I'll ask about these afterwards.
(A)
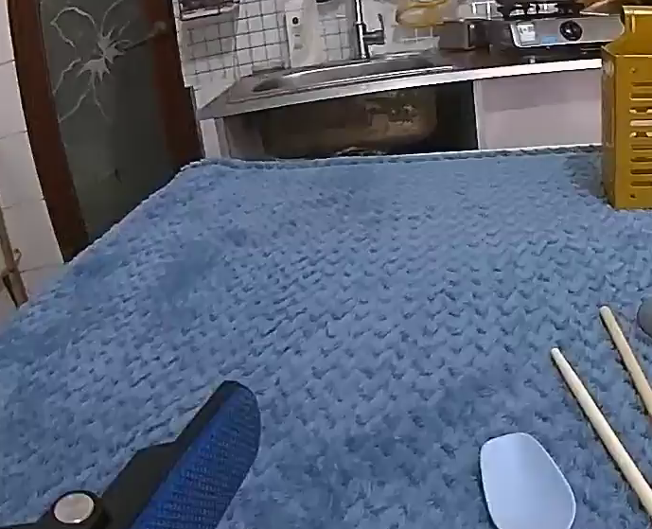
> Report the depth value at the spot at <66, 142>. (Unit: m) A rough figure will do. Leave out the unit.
1.9
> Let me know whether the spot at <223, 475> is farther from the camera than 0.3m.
no
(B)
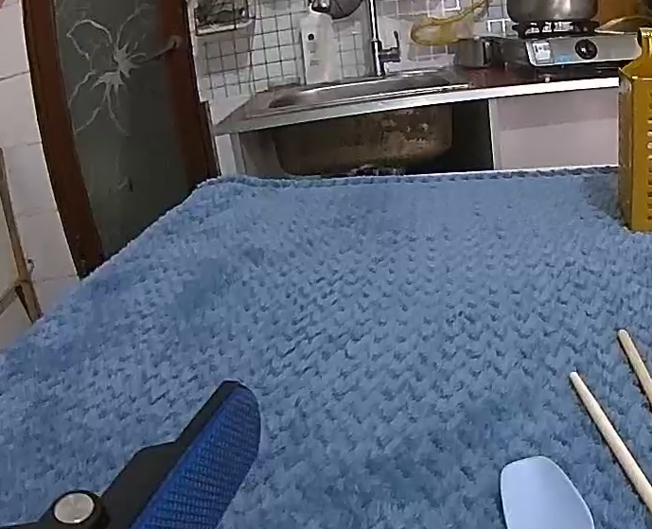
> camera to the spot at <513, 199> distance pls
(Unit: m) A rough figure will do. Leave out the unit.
0.5
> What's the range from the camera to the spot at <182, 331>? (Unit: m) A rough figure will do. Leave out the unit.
0.4
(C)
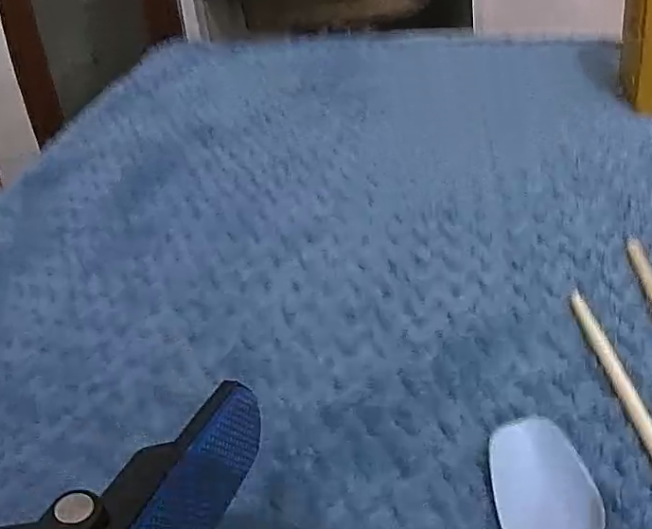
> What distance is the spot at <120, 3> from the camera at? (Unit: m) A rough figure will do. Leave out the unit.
1.6
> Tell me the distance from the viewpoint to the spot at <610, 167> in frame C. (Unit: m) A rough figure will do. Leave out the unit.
0.3
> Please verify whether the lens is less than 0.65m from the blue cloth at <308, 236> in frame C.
yes
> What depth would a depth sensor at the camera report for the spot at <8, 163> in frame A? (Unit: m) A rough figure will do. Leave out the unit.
1.9
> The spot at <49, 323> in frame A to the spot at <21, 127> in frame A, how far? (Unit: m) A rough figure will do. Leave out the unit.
1.8
